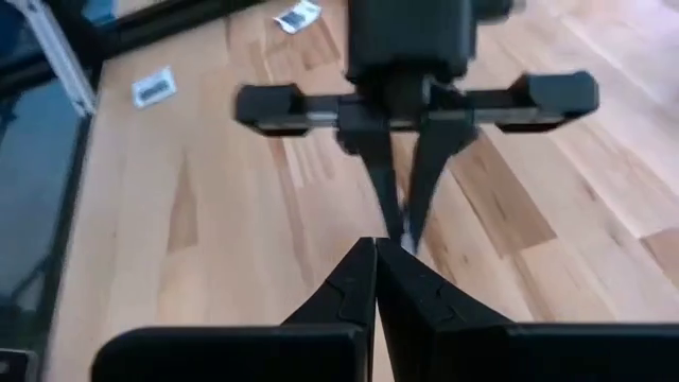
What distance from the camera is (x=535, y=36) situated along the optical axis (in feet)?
1.130

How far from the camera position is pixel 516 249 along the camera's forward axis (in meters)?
0.242

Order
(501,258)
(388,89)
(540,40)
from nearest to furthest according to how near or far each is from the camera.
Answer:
1. (388,89)
2. (501,258)
3. (540,40)

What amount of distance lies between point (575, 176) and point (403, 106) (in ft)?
0.568

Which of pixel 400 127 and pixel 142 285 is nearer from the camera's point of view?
pixel 400 127

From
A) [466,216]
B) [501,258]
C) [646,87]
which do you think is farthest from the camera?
[646,87]

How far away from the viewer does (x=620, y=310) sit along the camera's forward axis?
0.690 ft

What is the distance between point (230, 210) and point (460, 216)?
197mm

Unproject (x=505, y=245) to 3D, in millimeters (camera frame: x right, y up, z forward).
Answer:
(114, -38, 244)

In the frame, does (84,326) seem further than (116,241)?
No

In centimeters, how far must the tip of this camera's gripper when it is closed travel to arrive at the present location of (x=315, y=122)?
9.7

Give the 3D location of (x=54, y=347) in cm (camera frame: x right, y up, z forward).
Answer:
(-23.4, -12.5, 27.4)

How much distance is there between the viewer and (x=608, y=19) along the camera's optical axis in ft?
1.101

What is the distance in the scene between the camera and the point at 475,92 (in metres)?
0.174

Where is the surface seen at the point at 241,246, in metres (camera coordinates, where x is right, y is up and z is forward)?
(-0.087, -0.046, 0.289)

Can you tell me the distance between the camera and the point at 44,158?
403 mm

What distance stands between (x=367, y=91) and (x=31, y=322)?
0.334 meters

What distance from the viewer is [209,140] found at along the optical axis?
362mm

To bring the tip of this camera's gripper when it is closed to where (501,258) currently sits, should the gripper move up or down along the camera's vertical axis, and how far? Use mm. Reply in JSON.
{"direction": "down", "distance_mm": 28}

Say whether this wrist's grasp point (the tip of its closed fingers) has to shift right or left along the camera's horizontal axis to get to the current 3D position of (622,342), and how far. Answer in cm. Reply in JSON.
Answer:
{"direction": "right", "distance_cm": 1.8}

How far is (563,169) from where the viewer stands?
26.5 centimetres

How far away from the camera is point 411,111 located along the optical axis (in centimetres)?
17.2

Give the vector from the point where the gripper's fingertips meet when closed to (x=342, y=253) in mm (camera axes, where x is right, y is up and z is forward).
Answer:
(-13, -29, 158)

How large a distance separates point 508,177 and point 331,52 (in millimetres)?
243

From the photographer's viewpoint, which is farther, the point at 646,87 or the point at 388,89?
the point at 646,87
